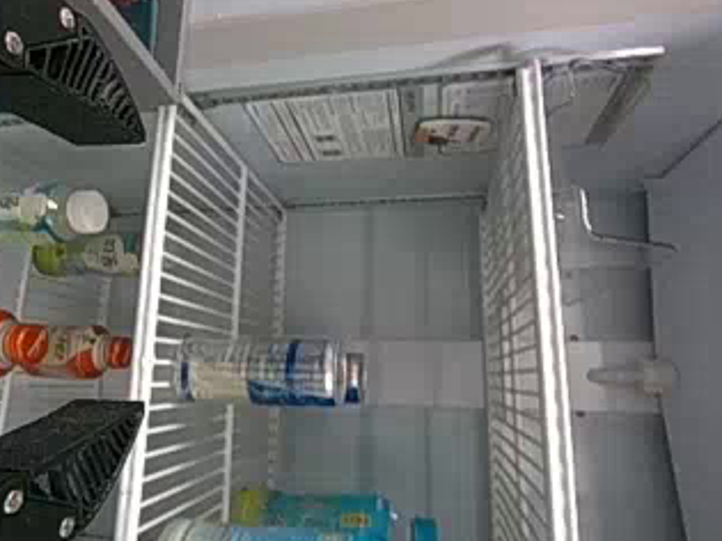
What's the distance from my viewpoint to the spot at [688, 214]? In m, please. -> 0.55m.
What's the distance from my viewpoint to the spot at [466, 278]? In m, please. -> 0.68m.
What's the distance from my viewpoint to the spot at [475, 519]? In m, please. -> 0.62m.
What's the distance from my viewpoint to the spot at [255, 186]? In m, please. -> 0.60m.
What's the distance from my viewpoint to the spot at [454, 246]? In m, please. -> 0.69m.
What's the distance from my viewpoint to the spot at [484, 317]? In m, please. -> 0.65m.
